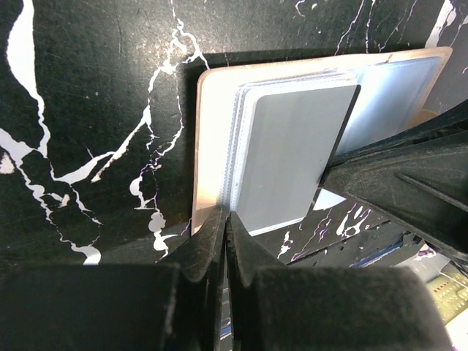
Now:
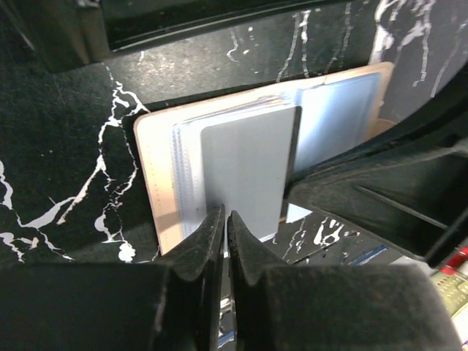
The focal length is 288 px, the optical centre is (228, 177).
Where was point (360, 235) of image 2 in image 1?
[378, 230]
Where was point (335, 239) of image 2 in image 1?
[356, 231]
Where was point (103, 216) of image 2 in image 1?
[140, 178]
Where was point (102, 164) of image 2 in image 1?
[148, 117]
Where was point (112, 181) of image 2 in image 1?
[155, 139]
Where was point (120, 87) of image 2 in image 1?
[181, 26]
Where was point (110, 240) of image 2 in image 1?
[142, 206]
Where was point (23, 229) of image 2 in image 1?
[55, 183]
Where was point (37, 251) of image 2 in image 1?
[66, 210]
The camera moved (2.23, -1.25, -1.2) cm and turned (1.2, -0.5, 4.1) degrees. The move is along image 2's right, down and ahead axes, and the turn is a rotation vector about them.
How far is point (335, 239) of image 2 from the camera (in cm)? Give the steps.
Same point in image 1: (356, 231)
Lens distortion: small
With the camera's turn undone = (356, 231) rotated by (-1.2, 0.5, -4.1) degrees = (363, 228)
Disparity in x = 363 − 335 = 28 px
Pixels from centre = 363 − 228 = 135 px
Depth = (focal length × move right − pixels from centre × move ahead) / disparity = (288 × 2.23 − 135 × (-1.2)) / 28 = (642.24 − (-162)) / 28 = 804.24 / 28 = 28.7 cm
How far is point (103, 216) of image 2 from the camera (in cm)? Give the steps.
Same point in image 1: (140, 178)
Lens distortion: small
With the camera's turn undone = (140, 178) rotated by (-1.2, 0.5, -4.1) degrees = (143, 190)
Disparity in x = 143 − 103 = 40 px
Pixels from centre = 143 − 228 = -85 px
Depth = (focal length × move right − pixels from centre × move ahead) / disparity = (288 × 2.23 − (-85) × (-1.2)) / 40 = (642.24 − 102) / 40 = 540.24 / 40 = 13.5 cm
